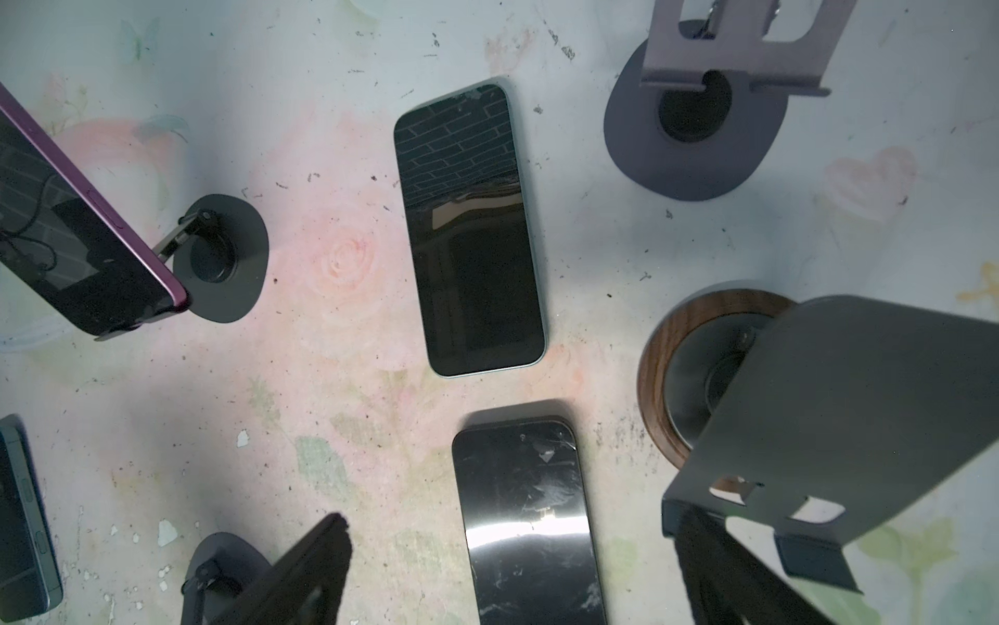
[request] Quick check: the black phone seen at (456,150) wider than 20 centimetres?
[reply] nope
[request] ok so the grey stand seen at (858,409) and the scratched phone seen at (105,272), which one is further away from the camera in this shot
[reply] the scratched phone
